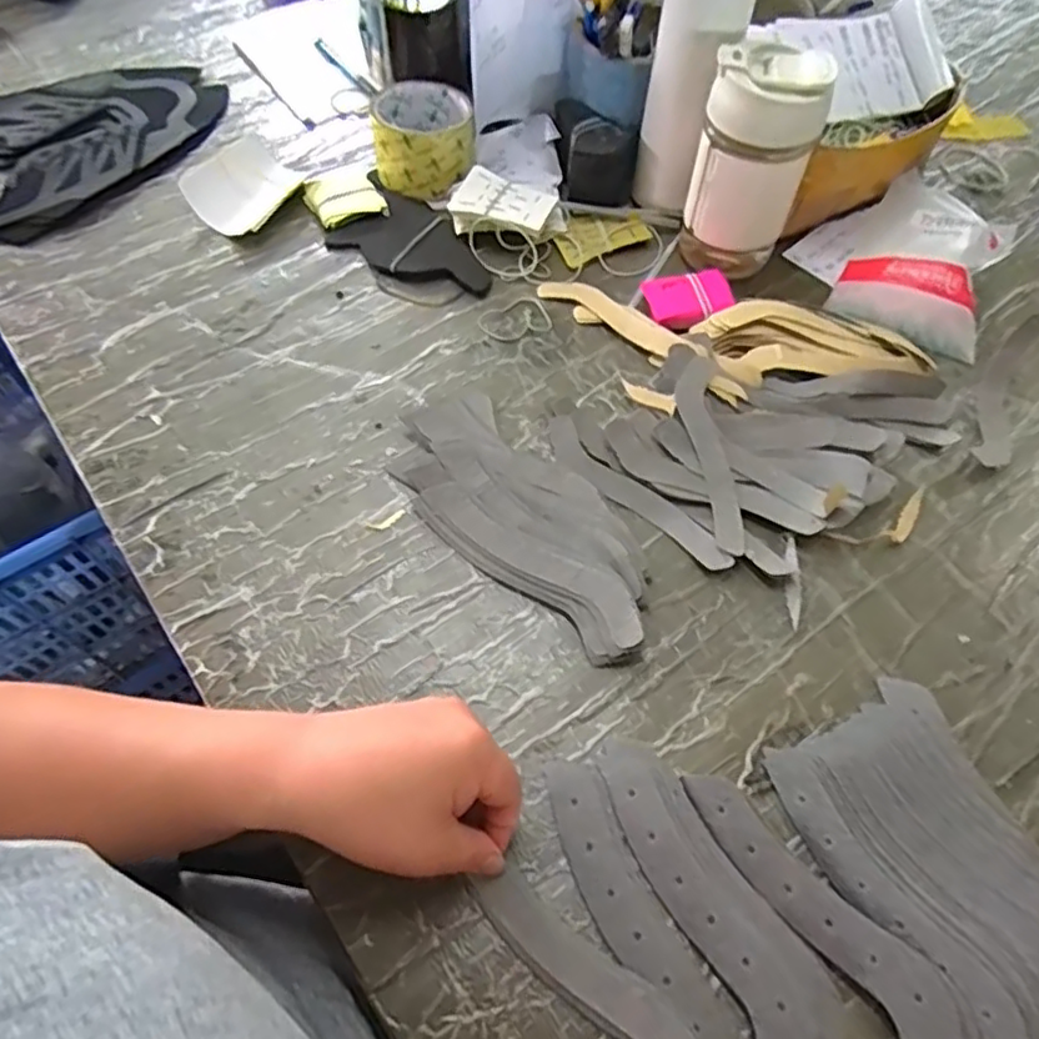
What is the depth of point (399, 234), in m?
0.614
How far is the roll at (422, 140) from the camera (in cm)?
64.9
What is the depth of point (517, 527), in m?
0.461
